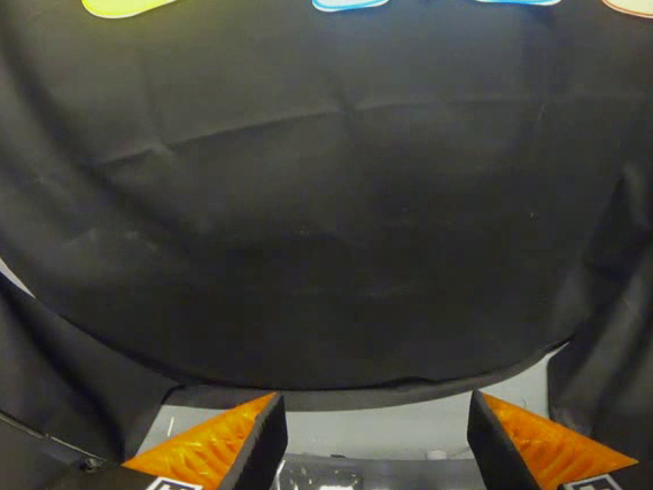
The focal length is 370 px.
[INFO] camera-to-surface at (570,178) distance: 60.6 centimeters
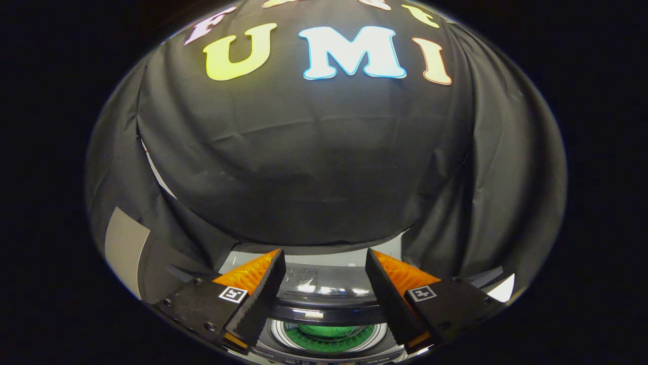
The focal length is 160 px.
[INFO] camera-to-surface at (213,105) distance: 45.0 centimeters
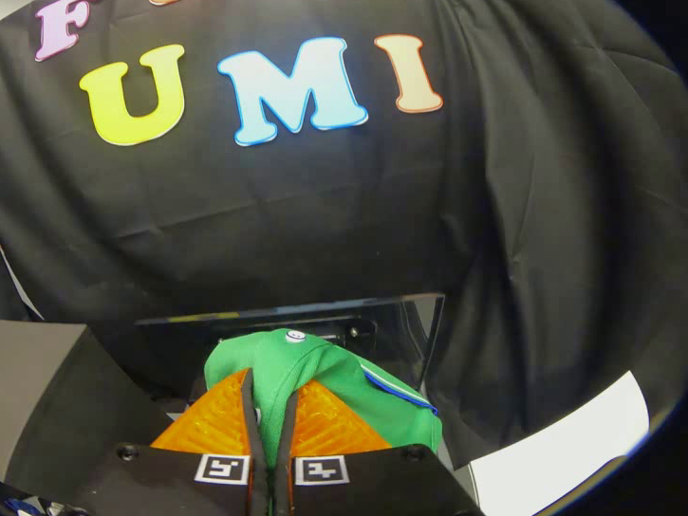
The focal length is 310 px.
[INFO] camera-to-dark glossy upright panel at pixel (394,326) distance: 32.8 centimeters
